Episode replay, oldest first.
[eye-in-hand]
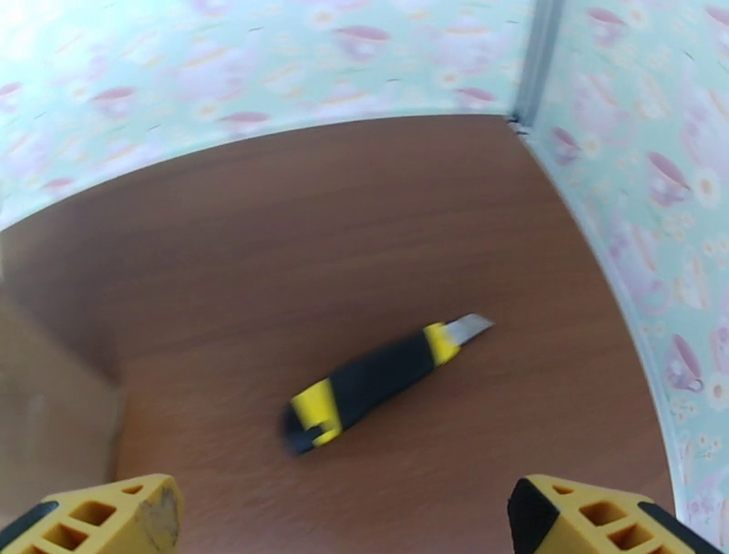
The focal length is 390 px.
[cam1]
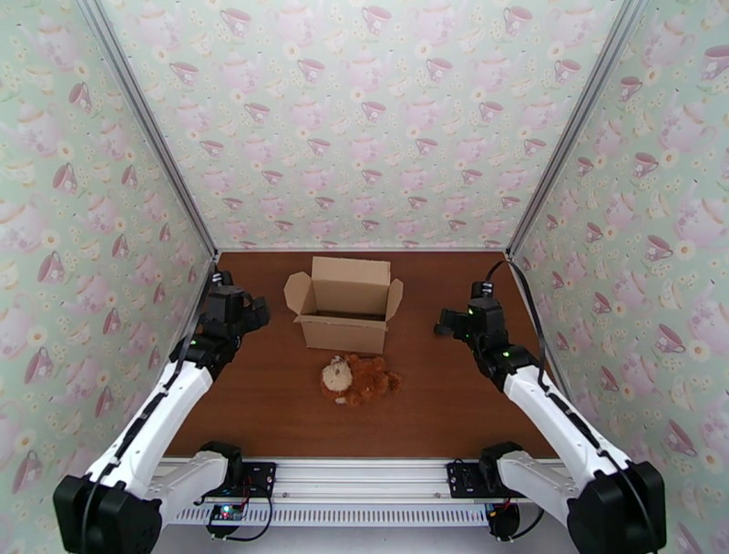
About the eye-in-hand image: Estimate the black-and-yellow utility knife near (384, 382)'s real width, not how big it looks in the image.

36 mm.

